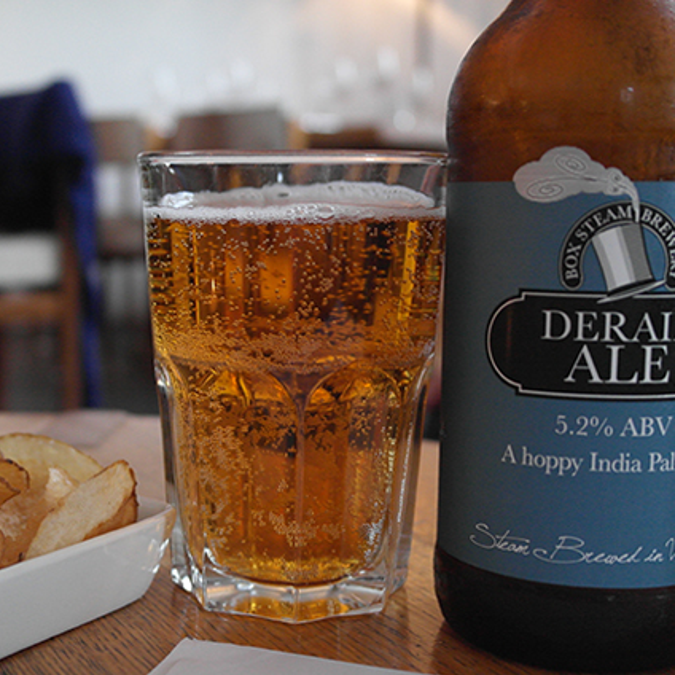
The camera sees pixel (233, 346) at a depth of 1.5 m.
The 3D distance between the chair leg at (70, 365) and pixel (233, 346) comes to 1.7 m.
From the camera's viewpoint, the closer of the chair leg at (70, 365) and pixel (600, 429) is pixel (600, 429).
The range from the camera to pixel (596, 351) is 1.4 m.
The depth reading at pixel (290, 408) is 1.5 m.
